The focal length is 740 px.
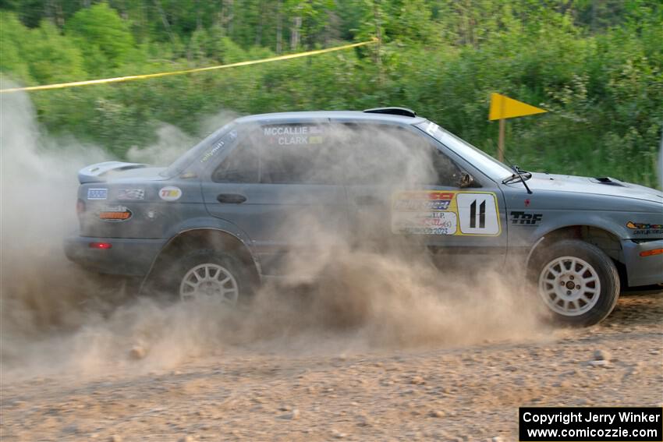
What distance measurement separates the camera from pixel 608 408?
4.09m

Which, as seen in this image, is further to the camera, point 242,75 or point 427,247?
point 242,75

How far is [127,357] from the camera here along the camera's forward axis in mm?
5578

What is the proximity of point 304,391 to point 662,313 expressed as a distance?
3276 mm

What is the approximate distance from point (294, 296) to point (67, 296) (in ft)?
6.85

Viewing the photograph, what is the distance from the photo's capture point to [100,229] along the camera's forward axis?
614 centimetres

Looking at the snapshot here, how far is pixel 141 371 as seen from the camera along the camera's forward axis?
5.27 metres

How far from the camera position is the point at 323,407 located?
14.3 ft

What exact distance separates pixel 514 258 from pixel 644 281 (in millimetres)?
1003

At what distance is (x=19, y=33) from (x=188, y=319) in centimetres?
1173

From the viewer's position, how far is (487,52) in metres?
12.2

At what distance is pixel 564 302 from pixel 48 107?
9355 mm

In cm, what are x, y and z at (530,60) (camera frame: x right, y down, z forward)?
(319, -258, 1188)

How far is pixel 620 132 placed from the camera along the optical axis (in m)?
10.6

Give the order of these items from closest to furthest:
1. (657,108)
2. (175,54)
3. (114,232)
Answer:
1. (114,232)
2. (657,108)
3. (175,54)

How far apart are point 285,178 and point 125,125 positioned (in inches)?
252

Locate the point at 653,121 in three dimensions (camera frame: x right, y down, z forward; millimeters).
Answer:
(4482, -1380, 10297)

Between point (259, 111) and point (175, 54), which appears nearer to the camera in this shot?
point (259, 111)

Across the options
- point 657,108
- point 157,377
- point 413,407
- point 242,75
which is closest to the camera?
point 413,407

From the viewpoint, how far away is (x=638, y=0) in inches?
522

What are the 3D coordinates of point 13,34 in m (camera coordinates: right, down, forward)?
(-6.55, -3.84, 15.23)

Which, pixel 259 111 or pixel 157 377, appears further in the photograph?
pixel 259 111

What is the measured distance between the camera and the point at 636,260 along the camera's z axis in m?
5.66
